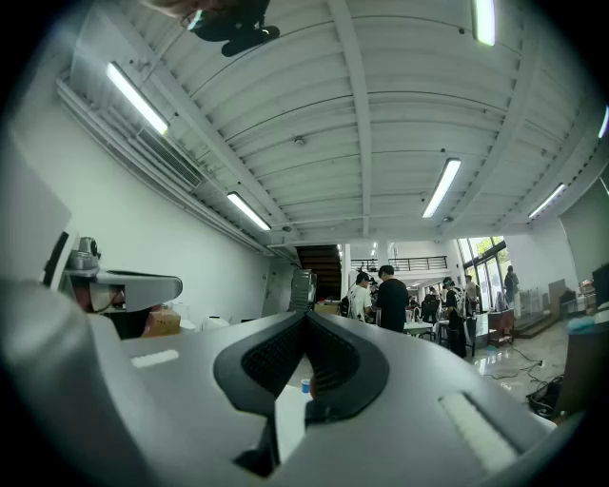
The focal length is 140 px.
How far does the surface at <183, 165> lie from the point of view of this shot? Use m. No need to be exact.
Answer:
1.6 m
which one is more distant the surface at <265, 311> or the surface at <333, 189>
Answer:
the surface at <265, 311>
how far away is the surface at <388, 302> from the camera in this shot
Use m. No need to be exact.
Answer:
1.8 m
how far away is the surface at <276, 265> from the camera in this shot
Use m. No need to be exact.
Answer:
5.3 m
